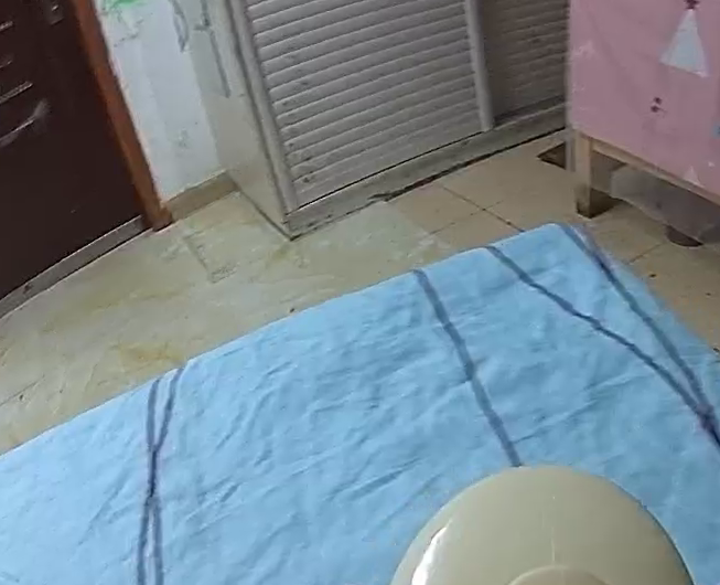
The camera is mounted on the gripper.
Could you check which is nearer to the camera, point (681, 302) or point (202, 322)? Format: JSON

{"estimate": "point (681, 302)"}

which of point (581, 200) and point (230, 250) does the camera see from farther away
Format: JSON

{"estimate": "point (230, 250)"}

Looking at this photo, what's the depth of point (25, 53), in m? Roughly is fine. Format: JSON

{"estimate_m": 2.0}

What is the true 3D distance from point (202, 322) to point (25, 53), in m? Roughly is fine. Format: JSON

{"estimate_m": 1.2}

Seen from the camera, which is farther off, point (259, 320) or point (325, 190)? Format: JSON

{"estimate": "point (325, 190)"}

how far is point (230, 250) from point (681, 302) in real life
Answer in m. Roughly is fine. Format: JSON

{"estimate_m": 1.4}

